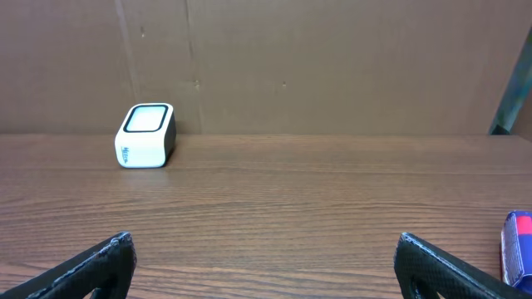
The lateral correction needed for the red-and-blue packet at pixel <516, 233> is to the right.
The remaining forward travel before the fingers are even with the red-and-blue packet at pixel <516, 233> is 15.2 cm.
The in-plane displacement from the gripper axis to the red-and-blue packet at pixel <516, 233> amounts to 26.9 cm right and 13.0 cm down.
